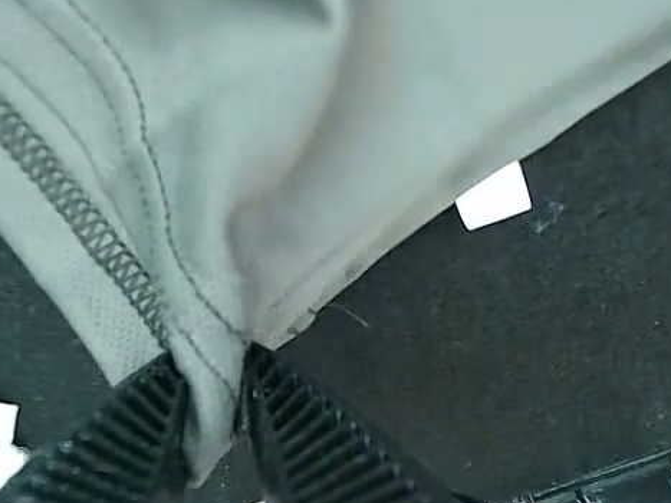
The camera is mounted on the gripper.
> Is it the case that the small white tag at 494,196 is closer to the camera than the surface at 303,405? (yes/no)
no
> Distance from the small white tag at 494,196 to the surface at 279,26?
About 0.062 metres, straight-line.
> How much distance separates the camera from the surface at 382,84?
About 0.143 metres from the camera.
> What's the depth to the surface at 279,26?
Depth: 0.132 metres.
> the depth at the surface at 209,71?
It's roughly 0.134 metres from the lens.
> How far from the camera would you say the surface at 569,36 is?
Around 0.141 metres.
> Checking: how far is the surface at 9,16 from the surface at 372,476?
Straight line: 0.112 metres.
